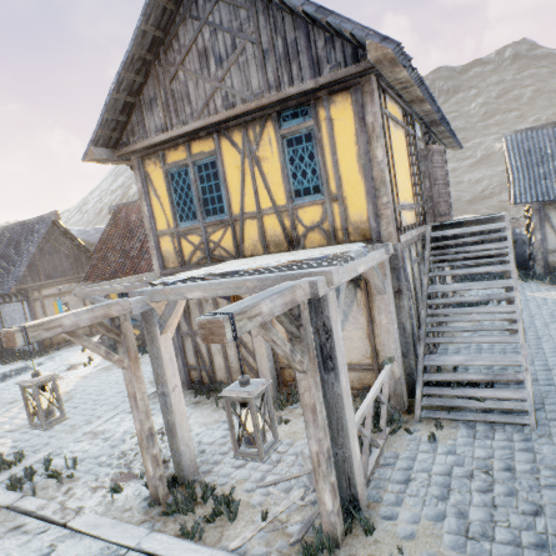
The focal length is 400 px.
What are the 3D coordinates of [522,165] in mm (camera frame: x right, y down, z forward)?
(9940, -4566, 16028)

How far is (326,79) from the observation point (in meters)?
6.87

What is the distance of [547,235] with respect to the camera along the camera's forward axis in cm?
1533

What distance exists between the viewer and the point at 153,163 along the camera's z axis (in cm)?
941

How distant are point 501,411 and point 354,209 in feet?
14.0

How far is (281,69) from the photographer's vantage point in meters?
7.27

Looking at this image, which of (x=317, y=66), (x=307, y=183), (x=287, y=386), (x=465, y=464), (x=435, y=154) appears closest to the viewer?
(x=465, y=464)

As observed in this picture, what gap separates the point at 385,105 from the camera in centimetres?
744

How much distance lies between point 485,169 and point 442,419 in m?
66.9

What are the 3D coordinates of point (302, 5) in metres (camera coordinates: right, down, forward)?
(0.39, -4.23, 6.23)

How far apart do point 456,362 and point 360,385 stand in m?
1.88

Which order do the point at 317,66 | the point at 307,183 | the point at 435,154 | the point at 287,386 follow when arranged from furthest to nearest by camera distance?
the point at 435,154
the point at 287,386
the point at 307,183
the point at 317,66

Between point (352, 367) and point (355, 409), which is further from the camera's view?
point (352, 367)

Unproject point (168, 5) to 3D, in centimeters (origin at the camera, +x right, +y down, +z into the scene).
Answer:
(-213, -530, 786)

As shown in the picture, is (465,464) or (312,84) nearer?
(465,464)

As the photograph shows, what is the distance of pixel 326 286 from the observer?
447cm

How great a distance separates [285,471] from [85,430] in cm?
514

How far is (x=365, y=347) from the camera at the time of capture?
25.5ft

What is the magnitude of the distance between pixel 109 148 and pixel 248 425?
8.47m

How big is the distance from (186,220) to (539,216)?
13.7 metres

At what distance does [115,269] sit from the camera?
1492 cm

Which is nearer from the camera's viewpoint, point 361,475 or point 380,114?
point 361,475

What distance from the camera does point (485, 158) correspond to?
6729cm
